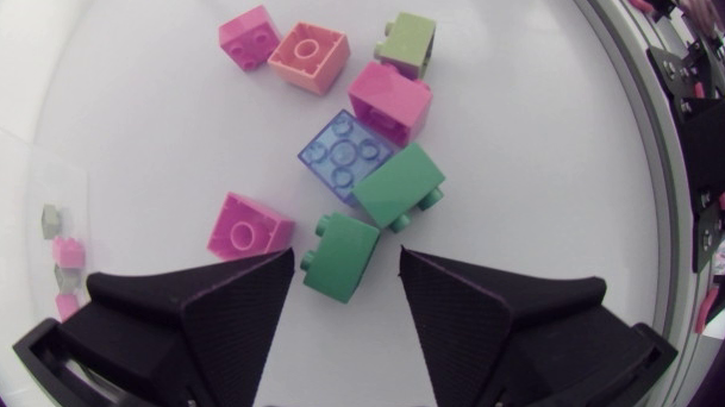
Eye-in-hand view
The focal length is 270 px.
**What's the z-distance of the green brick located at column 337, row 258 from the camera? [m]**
0.100 m

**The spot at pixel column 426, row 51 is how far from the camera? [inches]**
4.6 in

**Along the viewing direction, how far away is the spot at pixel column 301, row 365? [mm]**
126 mm

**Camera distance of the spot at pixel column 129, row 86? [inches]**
6.5 in

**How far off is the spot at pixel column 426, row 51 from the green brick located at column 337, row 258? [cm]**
10.5 cm

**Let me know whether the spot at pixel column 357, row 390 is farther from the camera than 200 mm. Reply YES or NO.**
NO

